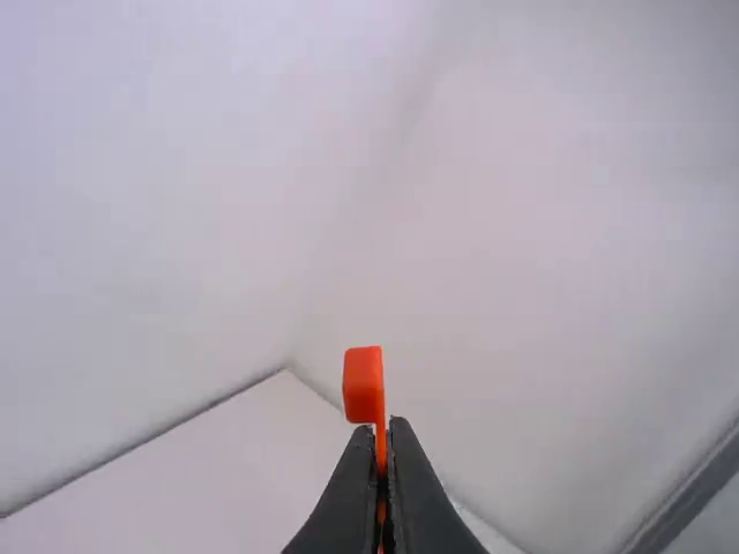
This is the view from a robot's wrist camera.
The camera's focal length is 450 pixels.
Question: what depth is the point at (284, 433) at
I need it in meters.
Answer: 0.86 m

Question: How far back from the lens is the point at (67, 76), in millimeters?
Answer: 324 mm

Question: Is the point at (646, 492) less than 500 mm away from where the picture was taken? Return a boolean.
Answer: False

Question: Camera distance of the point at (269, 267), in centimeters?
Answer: 73 cm

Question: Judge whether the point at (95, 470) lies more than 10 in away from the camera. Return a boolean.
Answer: True

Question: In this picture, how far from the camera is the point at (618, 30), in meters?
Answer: 0.78 m

